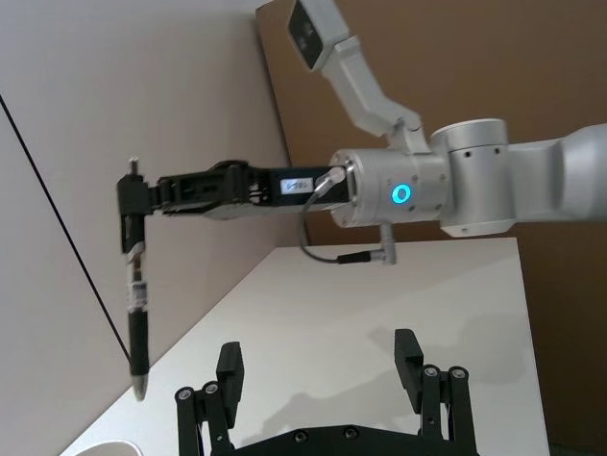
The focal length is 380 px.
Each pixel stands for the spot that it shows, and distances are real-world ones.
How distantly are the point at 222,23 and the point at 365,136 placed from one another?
0.371m

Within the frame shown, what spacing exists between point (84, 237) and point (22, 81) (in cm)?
19.5

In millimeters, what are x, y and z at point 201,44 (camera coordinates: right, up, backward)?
(-189, 339, -692)

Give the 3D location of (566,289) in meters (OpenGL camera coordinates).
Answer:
(0.532, -0.123, -0.761)

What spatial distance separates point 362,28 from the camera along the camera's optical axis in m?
0.732

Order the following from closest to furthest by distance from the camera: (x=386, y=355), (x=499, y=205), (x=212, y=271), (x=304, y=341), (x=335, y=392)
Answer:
1. (x=499, y=205)
2. (x=335, y=392)
3. (x=386, y=355)
4. (x=304, y=341)
5. (x=212, y=271)

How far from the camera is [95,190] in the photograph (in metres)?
0.507

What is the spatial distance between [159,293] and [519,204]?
1.680ft

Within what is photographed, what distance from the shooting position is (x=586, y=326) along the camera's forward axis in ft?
2.536

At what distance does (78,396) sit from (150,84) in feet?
1.494

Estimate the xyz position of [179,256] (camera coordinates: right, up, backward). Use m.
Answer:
(-0.209, -0.047, -0.636)

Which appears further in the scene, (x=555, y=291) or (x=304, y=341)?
(x=555, y=291)

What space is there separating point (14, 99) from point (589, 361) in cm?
109.5

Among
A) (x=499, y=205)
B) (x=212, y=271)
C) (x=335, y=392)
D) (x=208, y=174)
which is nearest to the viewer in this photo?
(x=208, y=174)

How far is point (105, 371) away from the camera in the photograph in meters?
0.508

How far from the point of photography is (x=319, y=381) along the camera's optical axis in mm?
469

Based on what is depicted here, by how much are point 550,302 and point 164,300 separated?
0.761 m

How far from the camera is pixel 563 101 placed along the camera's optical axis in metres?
0.642

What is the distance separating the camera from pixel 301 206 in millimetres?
251

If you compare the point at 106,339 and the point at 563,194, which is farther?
the point at 106,339

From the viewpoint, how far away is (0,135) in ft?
1.349

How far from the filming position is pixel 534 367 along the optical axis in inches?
16.58
